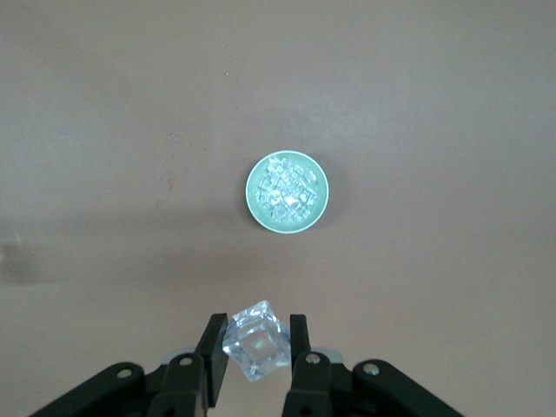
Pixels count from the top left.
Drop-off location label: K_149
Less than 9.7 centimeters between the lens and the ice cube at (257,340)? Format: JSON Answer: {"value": false}
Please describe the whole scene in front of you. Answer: I see a plain greyish-beige surface with some faint marks and shadows on it. A small round mint-green bowl holding clear, ice-like pieces sits on it. At the bottom of the view, a larger clear cube is between the two black fingers of my gripper.
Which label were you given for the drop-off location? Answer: K_149
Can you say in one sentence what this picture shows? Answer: My black gripper is holding a clear, ice-like cube above a plain greyish surface, with a small mint-green bowl of clear pieces further ahead.
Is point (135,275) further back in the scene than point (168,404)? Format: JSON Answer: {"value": true}
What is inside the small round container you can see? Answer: Several clear, ice-like pieces are in the mint-green container.
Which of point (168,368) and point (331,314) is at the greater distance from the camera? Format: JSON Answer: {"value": "point (331,314)"}
